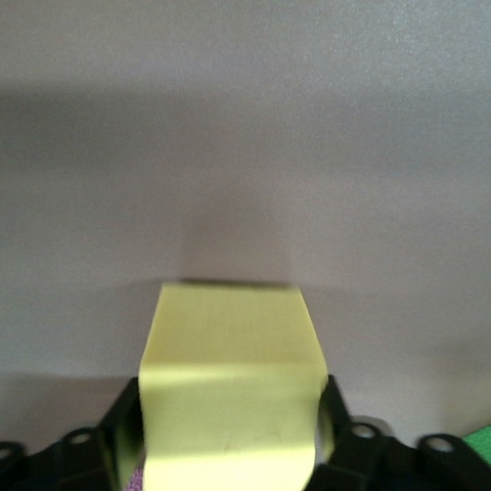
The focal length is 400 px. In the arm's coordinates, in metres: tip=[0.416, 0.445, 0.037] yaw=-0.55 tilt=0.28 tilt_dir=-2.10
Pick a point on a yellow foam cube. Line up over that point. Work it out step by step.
Yellow foam cube: at (231, 348)
Going straight down, the gripper lands at: (233, 391)
Gap right in the picture ≈ 0.002 m
Gap up in the picture ≈ 0.032 m
Picture right, in the arm's axes = (cos(yaw), sin(yaw)) = (cos(-0.55), sin(-0.55)) = (0.853, -0.523)
Picture up, in the arm's axes = (-sin(yaw), cos(yaw)) = (0.523, 0.853)
Move = gap right × picture right + gap up × picture up = 0.002 × (0.853, -0.523) + 0.032 × (0.523, 0.853) = (0.018, 0.026) m
New position = tip + move = (0.416, 0.445) + (0.018, 0.026) = (0.434, 0.471) m
Distance to move = √(0.018² + 0.026²) = 0.032 m
Lined up before the move (within 0.02 m)? 0.032 ≥ 0.02, so no
